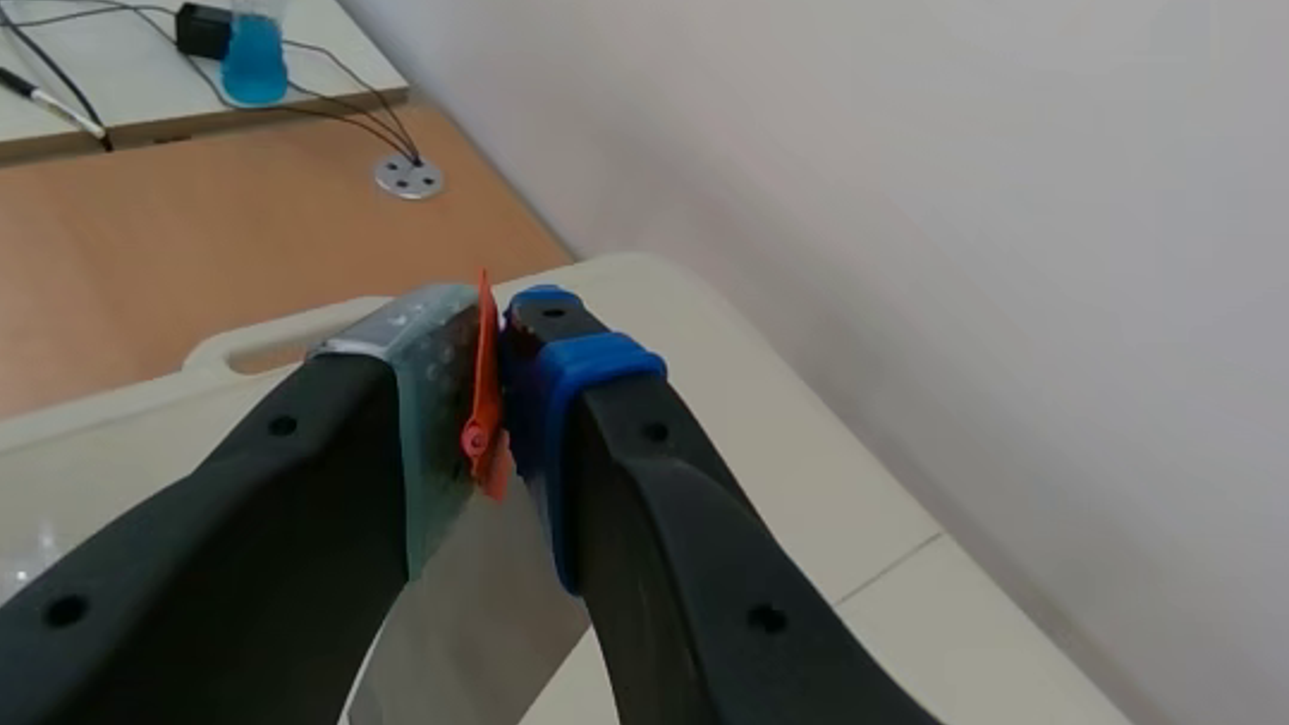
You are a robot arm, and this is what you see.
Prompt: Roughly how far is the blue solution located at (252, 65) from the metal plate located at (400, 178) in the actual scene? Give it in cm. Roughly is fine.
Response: 20

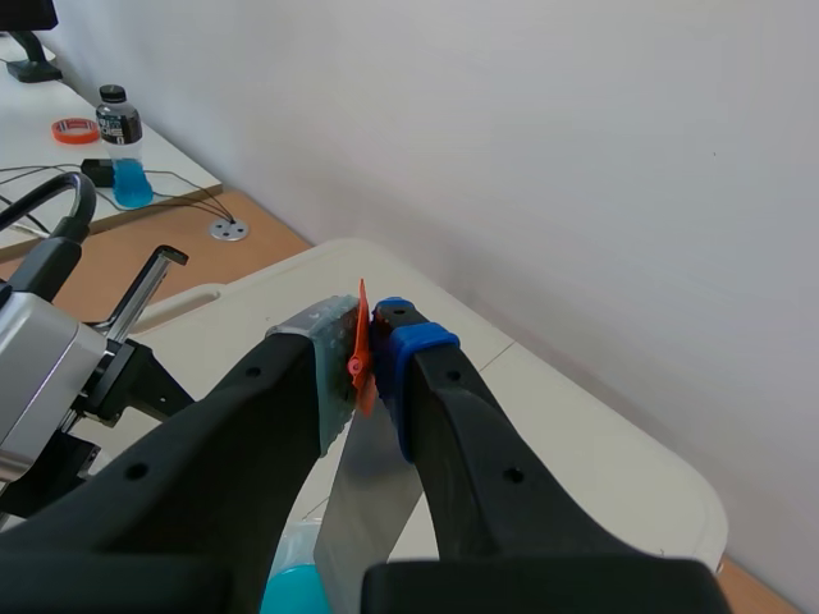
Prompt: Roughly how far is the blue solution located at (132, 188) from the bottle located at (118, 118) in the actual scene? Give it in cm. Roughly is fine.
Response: 15

